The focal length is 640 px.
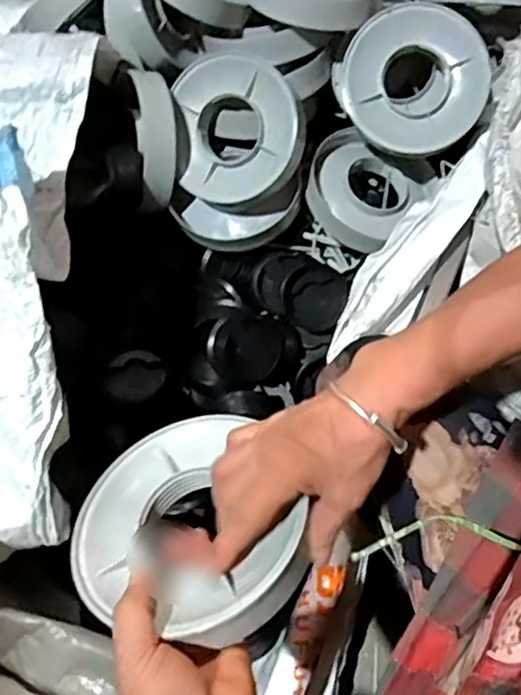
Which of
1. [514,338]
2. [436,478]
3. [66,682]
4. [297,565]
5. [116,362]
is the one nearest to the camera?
[514,338]

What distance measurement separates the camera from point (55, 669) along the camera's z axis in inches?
22.97

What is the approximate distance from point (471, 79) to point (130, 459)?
1.743 feet

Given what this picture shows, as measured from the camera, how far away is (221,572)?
0.401 meters

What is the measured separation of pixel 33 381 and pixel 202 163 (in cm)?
31.3

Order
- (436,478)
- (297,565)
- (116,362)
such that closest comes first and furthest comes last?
1. (297,565)
2. (436,478)
3. (116,362)

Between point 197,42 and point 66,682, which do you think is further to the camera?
point 197,42

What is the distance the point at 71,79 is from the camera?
640 mm

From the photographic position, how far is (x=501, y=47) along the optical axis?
750 mm

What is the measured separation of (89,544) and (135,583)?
6.0 centimetres

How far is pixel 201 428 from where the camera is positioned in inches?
19.22

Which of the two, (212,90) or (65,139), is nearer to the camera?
(65,139)

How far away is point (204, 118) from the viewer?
2.367 feet

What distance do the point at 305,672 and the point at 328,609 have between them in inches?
2.12

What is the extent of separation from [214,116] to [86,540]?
483 mm

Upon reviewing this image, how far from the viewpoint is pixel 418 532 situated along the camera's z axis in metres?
0.499

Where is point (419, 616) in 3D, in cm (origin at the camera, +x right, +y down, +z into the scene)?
(11.7, 19.5, 46.4)

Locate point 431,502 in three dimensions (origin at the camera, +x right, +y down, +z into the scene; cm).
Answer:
(13.5, 12.1, 49.5)

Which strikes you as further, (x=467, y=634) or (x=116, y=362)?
(x=116, y=362)

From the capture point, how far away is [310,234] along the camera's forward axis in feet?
2.599

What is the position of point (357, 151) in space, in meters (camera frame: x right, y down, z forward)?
(0.123, -0.246, 0.783)

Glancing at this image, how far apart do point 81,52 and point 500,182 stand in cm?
43.8

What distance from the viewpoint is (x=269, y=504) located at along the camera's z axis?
0.388 meters
